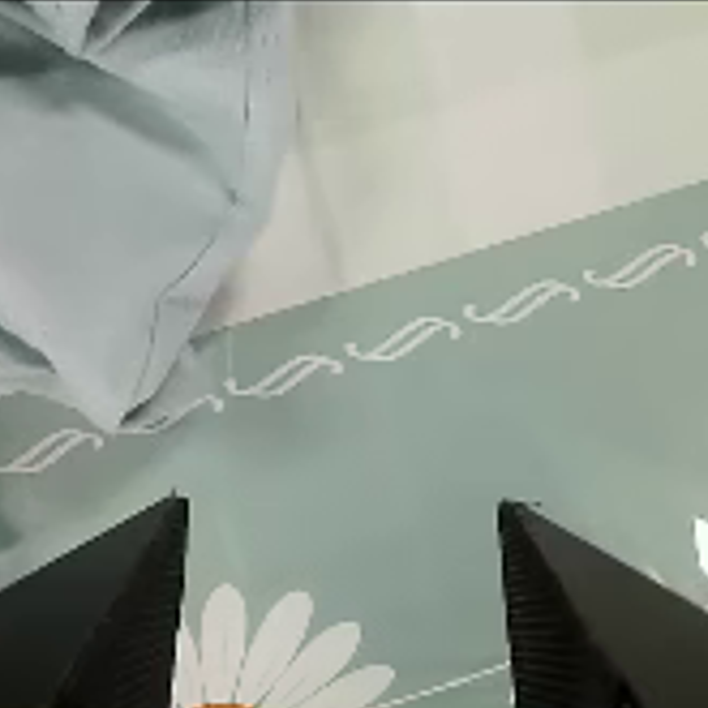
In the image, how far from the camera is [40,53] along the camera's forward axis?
25.0 centimetres

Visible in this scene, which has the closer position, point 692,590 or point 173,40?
point 173,40

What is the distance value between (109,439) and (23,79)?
3.84 inches

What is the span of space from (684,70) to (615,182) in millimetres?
34

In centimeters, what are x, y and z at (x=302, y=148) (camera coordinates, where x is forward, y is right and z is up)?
(26.9, -1.3, 5.3)

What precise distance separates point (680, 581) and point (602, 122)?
0.479 ft

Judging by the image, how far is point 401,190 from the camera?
10.83 inches

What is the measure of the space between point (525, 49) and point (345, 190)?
5.9 cm

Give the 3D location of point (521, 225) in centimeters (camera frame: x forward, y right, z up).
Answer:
(28.2, 4.6, 3.5)

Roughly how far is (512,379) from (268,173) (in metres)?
0.091

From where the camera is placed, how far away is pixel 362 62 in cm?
26.4

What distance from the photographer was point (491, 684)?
323 mm

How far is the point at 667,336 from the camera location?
0.975 ft

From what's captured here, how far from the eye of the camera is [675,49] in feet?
0.896

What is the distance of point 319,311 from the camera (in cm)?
28.2

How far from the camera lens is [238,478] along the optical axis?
0.963 feet

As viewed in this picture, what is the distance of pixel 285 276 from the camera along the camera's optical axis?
27.8 cm

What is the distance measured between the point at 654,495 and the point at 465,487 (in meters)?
0.059

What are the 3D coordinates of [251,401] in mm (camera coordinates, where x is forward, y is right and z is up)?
(287, -29, -13)
